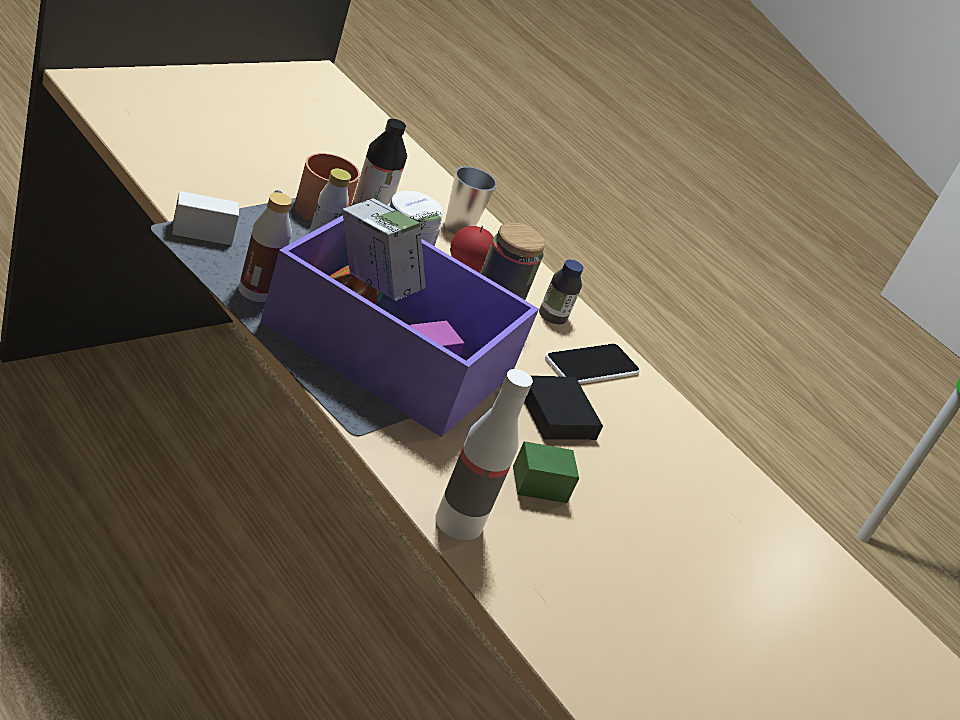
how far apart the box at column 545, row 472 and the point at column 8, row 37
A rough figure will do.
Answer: About 246 cm, straight-line.
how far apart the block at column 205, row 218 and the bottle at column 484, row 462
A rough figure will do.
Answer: About 63 cm, straight-line.
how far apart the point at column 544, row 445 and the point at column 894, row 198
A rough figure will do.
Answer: About 317 cm, straight-line.
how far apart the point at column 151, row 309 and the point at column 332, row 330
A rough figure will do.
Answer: About 102 cm, straight-line.
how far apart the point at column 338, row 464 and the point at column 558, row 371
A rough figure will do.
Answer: About 78 cm, straight-line.
